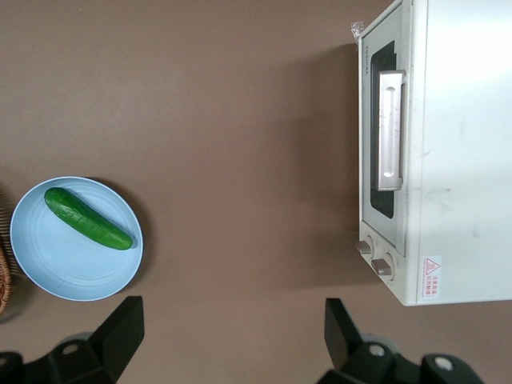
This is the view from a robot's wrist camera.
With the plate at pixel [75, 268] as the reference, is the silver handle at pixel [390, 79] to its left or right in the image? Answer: Right
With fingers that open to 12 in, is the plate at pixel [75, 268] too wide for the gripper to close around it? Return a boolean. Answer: False
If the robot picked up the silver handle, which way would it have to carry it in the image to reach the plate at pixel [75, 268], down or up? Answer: Down
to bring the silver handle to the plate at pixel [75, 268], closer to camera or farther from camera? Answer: Farther
